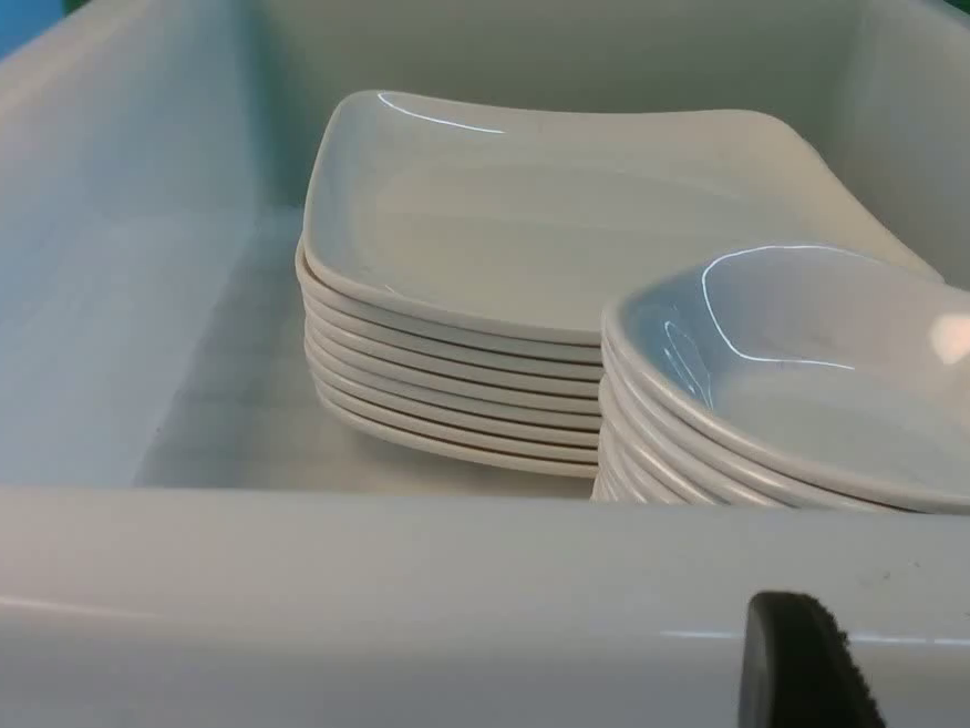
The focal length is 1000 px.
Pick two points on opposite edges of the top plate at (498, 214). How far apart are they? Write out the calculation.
Real span ≈ 23.4 cm
Edge pixels: (305, 208), (898, 240)
Apparent span = √((898 − 305)² + (240 − 208)²) = 594 px
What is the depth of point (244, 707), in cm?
13.4
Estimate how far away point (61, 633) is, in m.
0.129
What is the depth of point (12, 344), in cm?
28.9
